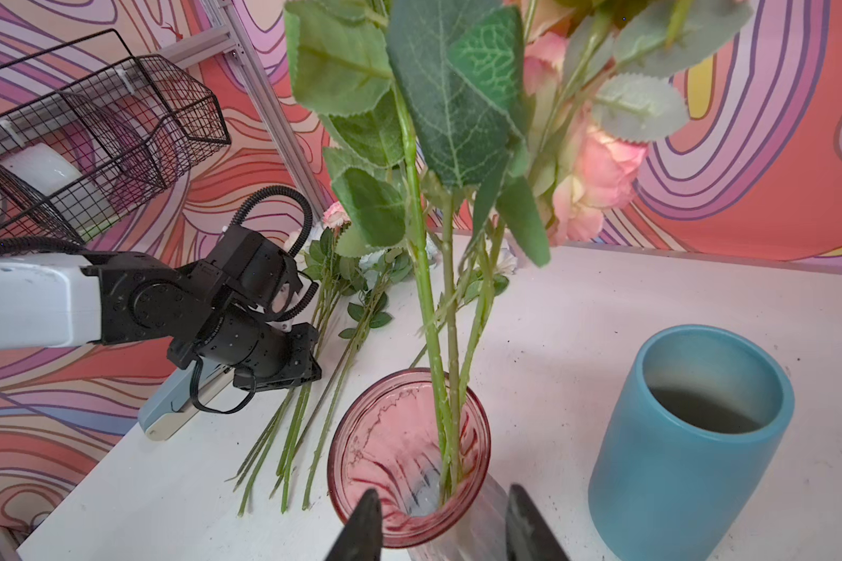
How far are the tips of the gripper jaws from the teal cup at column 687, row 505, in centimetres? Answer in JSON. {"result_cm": 20.4}
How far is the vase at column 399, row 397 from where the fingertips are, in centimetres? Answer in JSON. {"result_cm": 16.5}
